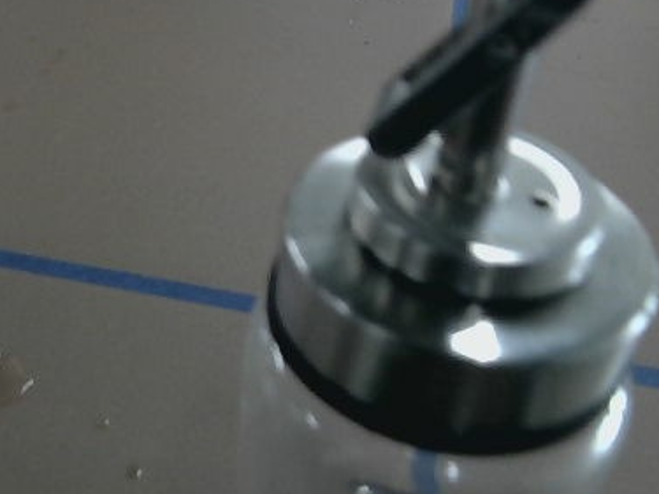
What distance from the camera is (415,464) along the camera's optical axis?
177mm

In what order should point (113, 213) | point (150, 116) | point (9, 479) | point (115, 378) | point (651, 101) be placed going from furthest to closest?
point (651, 101), point (150, 116), point (113, 213), point (115, 378), point (9, 479)

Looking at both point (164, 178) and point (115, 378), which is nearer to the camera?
point (115, 378)

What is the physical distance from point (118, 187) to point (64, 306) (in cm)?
8.0

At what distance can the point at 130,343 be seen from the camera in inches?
11.94

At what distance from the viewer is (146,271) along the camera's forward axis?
334 mm

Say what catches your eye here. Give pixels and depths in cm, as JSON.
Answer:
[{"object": "bottle", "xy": [456, 363], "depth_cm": 15.0}]

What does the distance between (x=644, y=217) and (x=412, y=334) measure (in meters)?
0.287

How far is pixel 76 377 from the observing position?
289 mm

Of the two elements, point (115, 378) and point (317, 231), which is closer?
point (317, 231)

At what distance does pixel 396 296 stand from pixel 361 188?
22 mm

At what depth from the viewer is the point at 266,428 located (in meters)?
0.198

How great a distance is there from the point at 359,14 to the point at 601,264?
0.408 metres

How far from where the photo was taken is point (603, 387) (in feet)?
0.533

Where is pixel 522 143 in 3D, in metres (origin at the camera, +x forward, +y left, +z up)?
(0.167, -0.039, 0.021)

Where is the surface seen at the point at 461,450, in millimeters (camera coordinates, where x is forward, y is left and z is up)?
(163, -26, -41)

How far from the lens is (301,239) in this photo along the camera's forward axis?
16.2 centimetres

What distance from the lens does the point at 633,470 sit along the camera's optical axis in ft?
0.944
